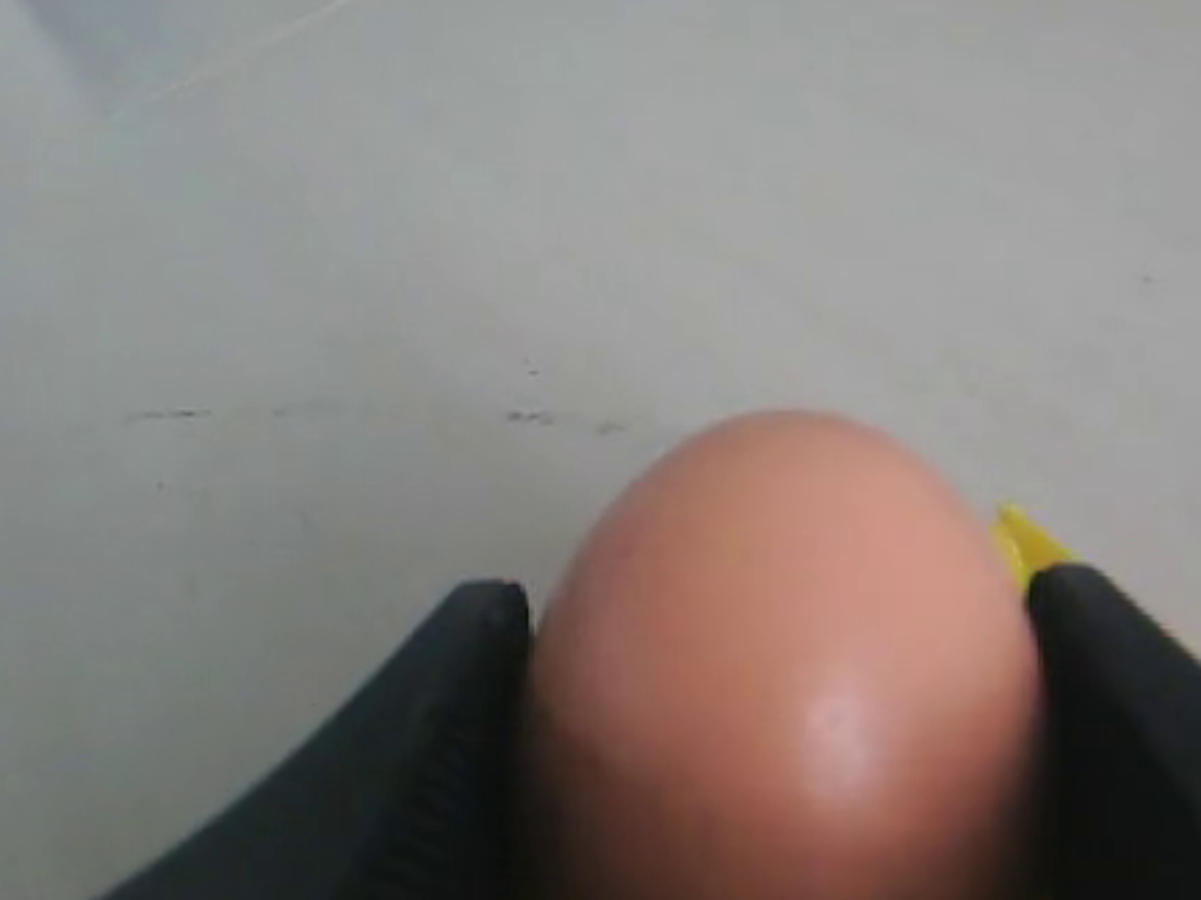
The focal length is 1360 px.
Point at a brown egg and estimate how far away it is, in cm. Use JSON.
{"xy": [781, 724], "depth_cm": 9.1}
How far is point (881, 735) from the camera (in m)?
0.092
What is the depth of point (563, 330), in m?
0.363
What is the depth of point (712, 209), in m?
0.391
